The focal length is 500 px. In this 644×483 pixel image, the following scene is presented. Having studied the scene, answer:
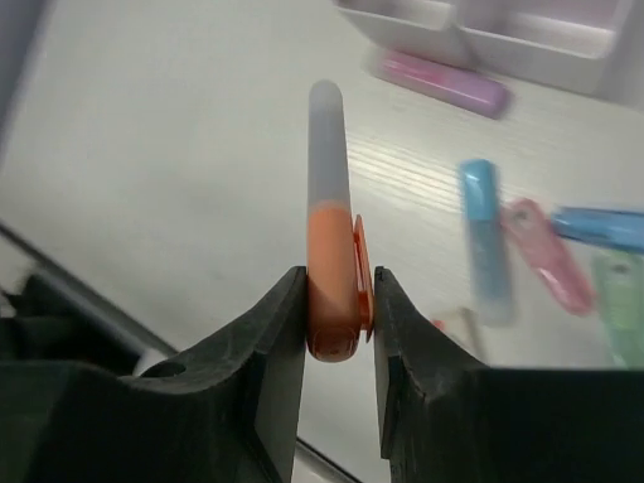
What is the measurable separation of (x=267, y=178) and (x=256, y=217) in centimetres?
3.7

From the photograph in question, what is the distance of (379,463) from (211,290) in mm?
212

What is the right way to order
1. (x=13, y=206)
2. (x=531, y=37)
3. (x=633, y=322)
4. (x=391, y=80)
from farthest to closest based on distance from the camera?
1. (x=13, y=206)
2. (x=391, y=80)
3. (x=531, y=37)
4. (x=633, y=322)

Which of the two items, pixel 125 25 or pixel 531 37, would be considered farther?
pixel 125 25

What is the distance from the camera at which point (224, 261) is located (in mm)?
465

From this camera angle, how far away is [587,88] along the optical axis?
1.014 ft

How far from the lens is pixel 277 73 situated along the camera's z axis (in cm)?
44.9

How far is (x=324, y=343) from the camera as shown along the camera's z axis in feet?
0.425

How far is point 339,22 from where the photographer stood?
420 millimetres

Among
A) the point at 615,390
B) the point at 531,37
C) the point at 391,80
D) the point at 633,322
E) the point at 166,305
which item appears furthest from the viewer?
the point at 166,305

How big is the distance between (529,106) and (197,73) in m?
0.323

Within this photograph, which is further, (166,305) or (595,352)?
(166,305)

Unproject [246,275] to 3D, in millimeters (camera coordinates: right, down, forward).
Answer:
(-67, 30, 453)

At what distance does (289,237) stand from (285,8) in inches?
8.36

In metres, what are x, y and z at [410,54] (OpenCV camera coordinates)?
(0.070, -0.147, 0.379)

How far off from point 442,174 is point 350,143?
8.4 centimetres

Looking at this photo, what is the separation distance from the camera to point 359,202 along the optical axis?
0.402m

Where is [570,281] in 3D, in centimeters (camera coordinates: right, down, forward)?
(16.3, 2.7, 31.3)

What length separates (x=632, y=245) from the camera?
0.965 ft

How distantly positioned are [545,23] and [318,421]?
35.2cm

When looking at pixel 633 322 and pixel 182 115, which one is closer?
pixel 633 322

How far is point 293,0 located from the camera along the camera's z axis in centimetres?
44.5

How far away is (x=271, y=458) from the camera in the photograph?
0.095 metres
